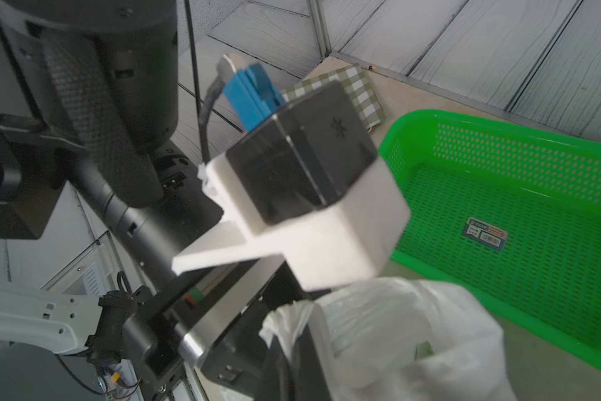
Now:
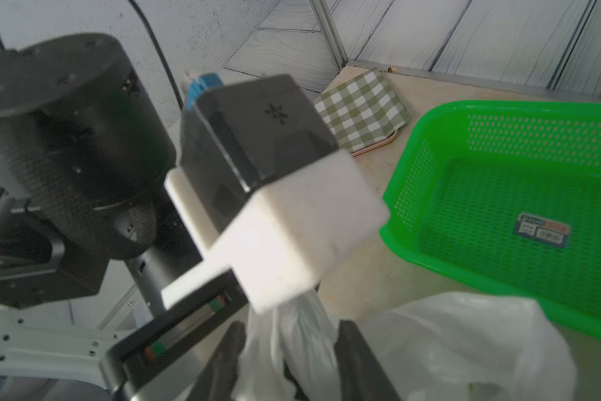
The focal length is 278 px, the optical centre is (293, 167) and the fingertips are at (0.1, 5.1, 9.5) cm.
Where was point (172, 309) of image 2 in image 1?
[185, 275]
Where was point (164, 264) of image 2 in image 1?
[159, 226]
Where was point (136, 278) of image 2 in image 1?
[123, 240]
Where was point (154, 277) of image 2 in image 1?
[149, 240]
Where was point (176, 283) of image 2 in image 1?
[199, 254]
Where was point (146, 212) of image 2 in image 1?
[146, 164]
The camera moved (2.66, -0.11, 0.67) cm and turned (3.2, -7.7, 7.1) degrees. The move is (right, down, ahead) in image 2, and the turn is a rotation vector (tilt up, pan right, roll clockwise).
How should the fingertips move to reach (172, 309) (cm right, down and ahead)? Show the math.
In image 1: (185, 275)
Lens distortion: small
With the camera's turn undone = (185, 275) rotated by (-3.2, 7.7, -7.1) degrees = (239, 299)
Parallax in x = 239 - 172 = 67 px
Pixels from centre = 239 - 293 = -54 px
Depth = (focal length × move right - pixels from centre × move ahead) / parallax = (278 × 2.66 - (-54) × 0.67) / 67 = (739.48 - (-36.18)) / 67 = 775.66 / 67 = 11.6 cm
Right of the camera ≈ -5.1 cm
Down from the camera ≈ 5.5 cm
From the fingertips = (right, down, depth) - fingertips = (-5.1, 5.5, 11.6) - (0.1, 5.1, 9.5) = (-5.2, 0.4, 2.1) cm
If I closed now, would that point be between the fingertips? no
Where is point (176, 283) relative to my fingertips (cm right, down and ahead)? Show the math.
In image 1: (199, 254)
Lens distortion: small
With the camera's turn undone = (199, 254) rotated by (-3.2, 7.7, -7.1) degrees = (250, 277)
Parallax in x = 250 - 176 = 74 px
Pixels from centre = 250 - 293 = -43 px
Depth = (focal length × move right - pixels from centre × move ahead) / parallax = (278 × 2.66 - (-43) × 0.67) / 74 = (739.48 - (-28.81)) / 74 = 768.29 / 74 = 10.4 cm
Right of the camera ≈ -4.4 cm
Down from the camera ≈ 4.0 cm
From the fingertips = (right, down, depth) - fingertips = (-4.4, 4.0, 10.4) - (0.1, 5.1, 9.5) = (-4.5, -1.1, 0.9) cm
If I closed now, would that point be between the fingertips? maybe
